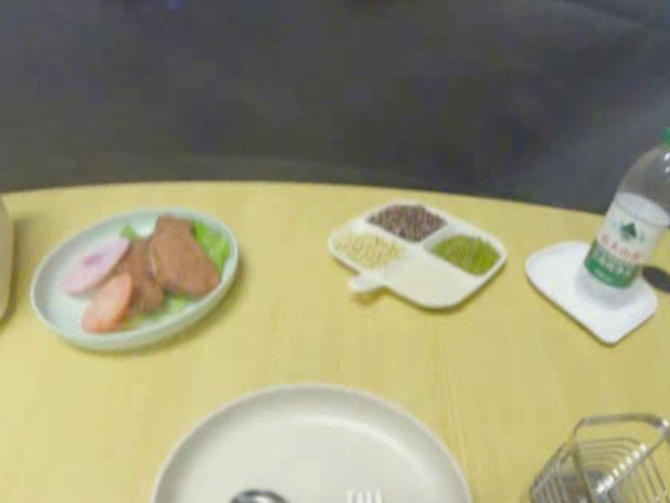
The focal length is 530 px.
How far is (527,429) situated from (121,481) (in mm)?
301

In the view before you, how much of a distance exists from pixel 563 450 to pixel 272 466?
189 mm

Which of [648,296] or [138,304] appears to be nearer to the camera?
[138,304]

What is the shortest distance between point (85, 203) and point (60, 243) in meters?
0.098

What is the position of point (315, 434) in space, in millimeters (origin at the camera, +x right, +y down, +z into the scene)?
(-15, 141, 337)

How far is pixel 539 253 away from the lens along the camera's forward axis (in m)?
0.582

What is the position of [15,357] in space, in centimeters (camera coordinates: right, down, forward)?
(-28.6, 8.3, 39.9)

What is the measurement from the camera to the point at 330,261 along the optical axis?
1.756 ft

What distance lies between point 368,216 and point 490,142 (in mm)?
257

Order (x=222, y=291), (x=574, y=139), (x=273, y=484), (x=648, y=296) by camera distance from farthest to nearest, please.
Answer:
(x=574, y=139) > (x=648, y=296) > (x=222, y=291) > (x=273, y=484)

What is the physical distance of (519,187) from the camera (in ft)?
2.498

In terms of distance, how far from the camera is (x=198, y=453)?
1.021 ft

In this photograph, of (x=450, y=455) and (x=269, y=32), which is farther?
(x=269, y=32)

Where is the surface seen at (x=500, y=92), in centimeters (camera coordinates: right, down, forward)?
(21.1, -26.3, 67.4)

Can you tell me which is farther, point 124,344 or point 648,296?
point 648,296

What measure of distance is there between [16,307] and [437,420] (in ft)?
1.357

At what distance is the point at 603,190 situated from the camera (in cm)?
74.2

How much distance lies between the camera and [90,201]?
0.627 meters

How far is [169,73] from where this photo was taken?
0.674 meters

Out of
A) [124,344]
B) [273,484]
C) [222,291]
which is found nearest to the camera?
[273,484]

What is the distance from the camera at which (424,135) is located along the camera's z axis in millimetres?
726

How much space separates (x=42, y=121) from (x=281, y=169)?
39.1cm

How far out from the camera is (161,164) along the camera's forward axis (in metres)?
0.763
